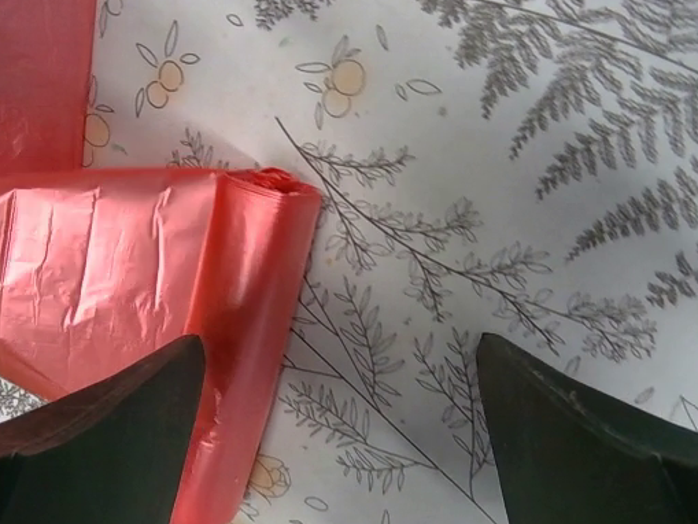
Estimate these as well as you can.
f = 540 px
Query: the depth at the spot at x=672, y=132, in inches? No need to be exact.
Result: 5
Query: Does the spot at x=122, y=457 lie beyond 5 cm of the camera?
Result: Yes
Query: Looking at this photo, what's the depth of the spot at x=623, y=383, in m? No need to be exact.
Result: 0.14
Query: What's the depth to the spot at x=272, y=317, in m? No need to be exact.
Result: 0.16
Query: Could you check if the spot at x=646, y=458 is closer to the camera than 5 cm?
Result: No
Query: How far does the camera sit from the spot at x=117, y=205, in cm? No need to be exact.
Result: 16
